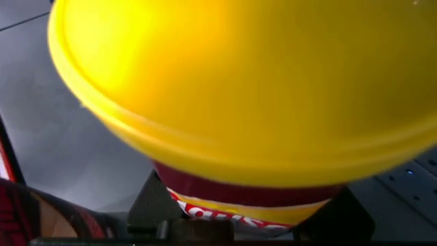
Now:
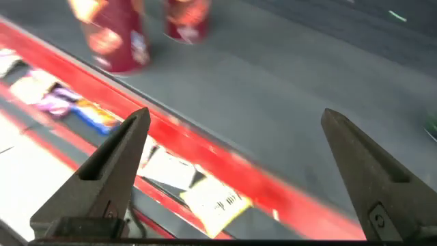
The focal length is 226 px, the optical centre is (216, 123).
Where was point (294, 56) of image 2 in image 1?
out of view
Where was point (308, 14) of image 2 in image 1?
out of view
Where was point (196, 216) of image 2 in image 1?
out of view
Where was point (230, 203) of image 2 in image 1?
out of view
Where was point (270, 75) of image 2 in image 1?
out of view
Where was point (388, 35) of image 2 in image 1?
out of view
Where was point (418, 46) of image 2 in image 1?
out of view
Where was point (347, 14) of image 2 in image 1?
out of view
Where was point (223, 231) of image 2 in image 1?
out of view
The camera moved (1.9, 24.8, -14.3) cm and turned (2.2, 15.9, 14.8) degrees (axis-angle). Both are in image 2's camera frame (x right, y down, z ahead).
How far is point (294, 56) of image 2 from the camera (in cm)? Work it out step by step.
Same point in image 1: out of view, so can't triangulate
Depth by eye ≈ 33.5 cm
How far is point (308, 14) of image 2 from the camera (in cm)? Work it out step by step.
Same point in image 1: out of view, so can't triangulate
Depth by eye ≈ 38.7 cm
